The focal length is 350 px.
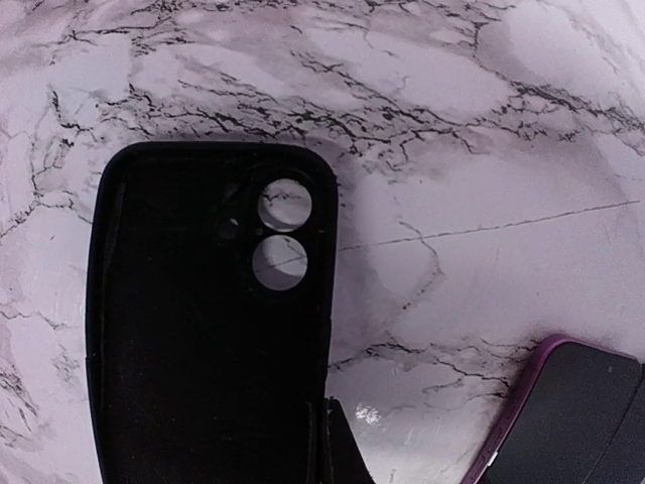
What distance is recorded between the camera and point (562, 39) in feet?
0.346

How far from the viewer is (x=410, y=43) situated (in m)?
0.106

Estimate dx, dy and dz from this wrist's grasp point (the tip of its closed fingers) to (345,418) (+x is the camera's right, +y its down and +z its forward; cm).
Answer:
(0.7, -0.7, -1.4)

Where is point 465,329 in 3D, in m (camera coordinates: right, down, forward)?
(0.053, 0.031, 0.111)

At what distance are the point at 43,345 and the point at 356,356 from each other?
0.420 feet

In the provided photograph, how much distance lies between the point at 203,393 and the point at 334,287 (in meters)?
0.058

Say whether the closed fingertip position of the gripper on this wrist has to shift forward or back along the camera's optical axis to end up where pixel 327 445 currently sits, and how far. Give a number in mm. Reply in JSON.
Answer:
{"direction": "back", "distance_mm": 23}

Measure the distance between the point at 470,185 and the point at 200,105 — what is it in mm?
95

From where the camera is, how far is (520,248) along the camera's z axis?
110mm

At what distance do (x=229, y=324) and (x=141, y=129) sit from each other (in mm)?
73

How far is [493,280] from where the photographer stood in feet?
0.362

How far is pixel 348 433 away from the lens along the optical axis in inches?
2.89

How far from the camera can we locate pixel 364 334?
0.364 feet

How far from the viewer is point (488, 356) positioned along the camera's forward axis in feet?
0.366

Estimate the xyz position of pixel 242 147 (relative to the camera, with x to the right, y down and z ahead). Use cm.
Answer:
(-2.2, -2.8, 10.4)

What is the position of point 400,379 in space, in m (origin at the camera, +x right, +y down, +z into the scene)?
(0.030, 0.049, 0.112)

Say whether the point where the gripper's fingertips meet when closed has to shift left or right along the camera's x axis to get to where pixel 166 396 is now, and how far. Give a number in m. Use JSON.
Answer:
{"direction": "left", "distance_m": 0.054}

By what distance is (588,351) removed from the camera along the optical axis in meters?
0.102

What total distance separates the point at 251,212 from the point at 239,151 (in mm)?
19

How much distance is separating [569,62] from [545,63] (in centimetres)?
1.5

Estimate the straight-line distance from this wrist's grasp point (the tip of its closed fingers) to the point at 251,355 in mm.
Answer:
30

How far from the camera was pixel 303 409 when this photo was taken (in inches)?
4.26
